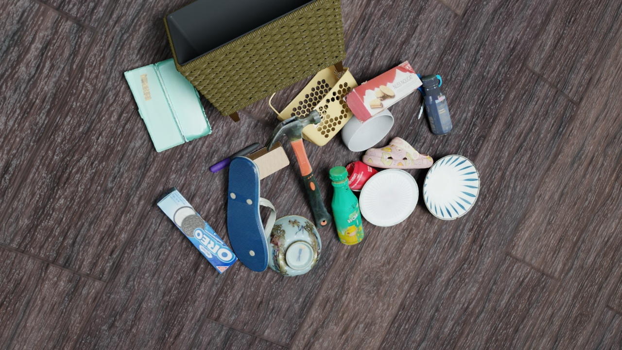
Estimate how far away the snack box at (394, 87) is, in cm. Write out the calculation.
Endpoints: (350, 110), (415, 72)
Real size: about 17.7 cm
Size in the image = sqrt((415 - 350)^2 + (110 - 72)^2) = 75 px
Focal length: about 450 px
Distance from the camera = focal length * real size / size in the image = 450 * 17.7 / 75 = 106.2 cm
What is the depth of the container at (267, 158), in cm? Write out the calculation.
Endpoints: (256, 166), (284, 151)
Real size: about 7.6 cm
Size in the image = sqrt((284 - 256)^2 + (166 - 151)^2) = 32 px
Distance from the camera = focal length * real size / size in the image = 450 * 7.6 / 32 = 106.9 cm
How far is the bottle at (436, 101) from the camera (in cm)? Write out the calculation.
Endpoints: (428, 75), (442, 135)
Real size: about 16.2 cm
Size in the image = sqrt((442 - 428)^2 + (135 - 75)^2) = 62 px
Distance from the camera = focal length * real size / size in the image = 450 * 16.2 / 62 = 117.6 cm
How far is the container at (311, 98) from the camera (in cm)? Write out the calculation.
Endpoints: (277, 118), (355, 80)
Real size: about 20.4 cm
Size in the image = sqrt((355 - 277)^2 + (118 - 80)^2) = 87 px
Distance from the camera = focal length * real size / size in the image = 450 * 20.4 / 87 = 105.5 cm
